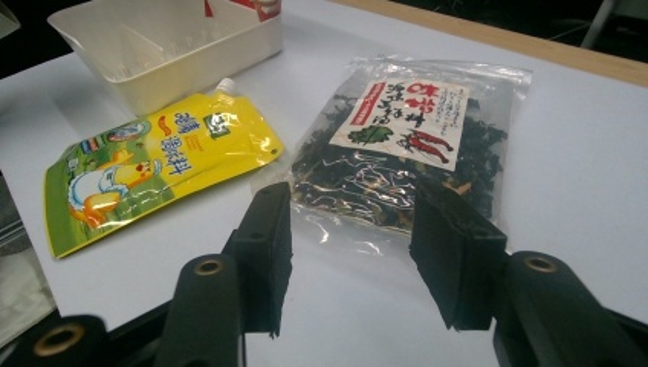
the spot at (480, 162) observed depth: 9.8 in.
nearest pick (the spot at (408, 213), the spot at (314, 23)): The spot at (408, 213).
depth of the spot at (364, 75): 14.2 in.
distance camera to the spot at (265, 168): 11.8 in.
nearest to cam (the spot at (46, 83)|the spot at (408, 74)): The spot at (408, 74).
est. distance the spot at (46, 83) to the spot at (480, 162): 21.7 in.
